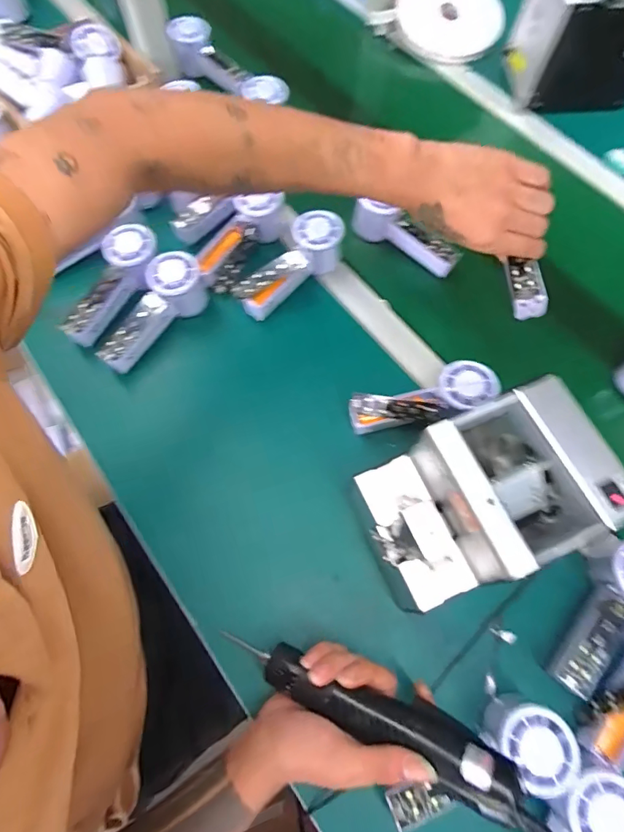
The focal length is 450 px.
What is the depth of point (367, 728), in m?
0.328
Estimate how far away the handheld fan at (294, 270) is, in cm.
54.6
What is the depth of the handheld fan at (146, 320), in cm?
51.4
